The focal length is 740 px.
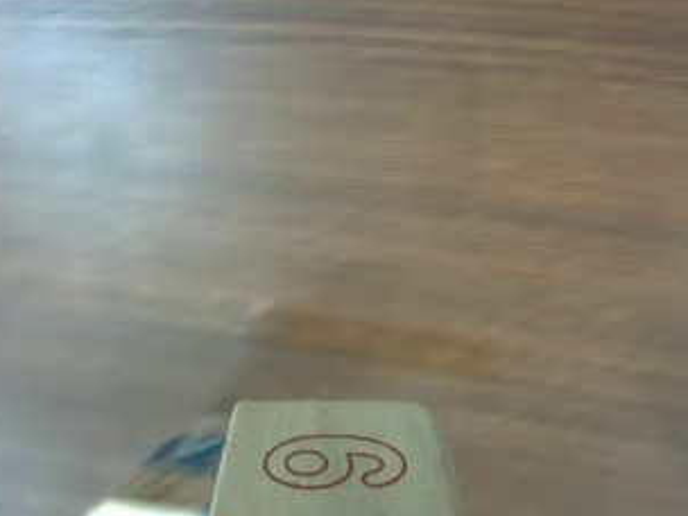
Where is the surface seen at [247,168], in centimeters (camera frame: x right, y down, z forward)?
(-3.5, -3.2, 26.7)

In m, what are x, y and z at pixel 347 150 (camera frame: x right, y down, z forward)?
(0.001, -0.037, 0.260)

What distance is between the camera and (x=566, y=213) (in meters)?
0.25

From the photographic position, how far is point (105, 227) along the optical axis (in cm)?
27.9

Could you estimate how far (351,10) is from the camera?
0.838 ft

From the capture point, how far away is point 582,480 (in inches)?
10.18

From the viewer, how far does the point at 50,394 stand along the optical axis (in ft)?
0.95

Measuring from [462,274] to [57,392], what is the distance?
166mm

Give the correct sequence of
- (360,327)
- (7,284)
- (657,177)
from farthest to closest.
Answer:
(7,284), (360,327), (657,177)

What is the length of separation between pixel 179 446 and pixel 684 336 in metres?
0.17

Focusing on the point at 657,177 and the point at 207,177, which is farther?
the point at 207,177

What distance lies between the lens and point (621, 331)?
0.25 metres

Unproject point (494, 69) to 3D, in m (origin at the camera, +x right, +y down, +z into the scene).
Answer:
(0.050, -0.063, 0.250)

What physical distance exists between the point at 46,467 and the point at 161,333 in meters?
0.08

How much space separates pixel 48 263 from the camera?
284mm

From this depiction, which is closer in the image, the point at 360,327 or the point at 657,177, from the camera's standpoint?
the point at 657,177

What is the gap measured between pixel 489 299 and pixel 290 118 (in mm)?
95

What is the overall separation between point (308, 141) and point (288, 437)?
0.18 metres

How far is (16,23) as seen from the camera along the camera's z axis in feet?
0.91

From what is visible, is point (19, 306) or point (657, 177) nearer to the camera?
point (657, 177)

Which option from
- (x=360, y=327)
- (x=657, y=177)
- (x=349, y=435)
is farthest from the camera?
(x=360, y=327)

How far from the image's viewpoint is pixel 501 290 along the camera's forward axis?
25.6cm

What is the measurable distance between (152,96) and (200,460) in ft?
0.43
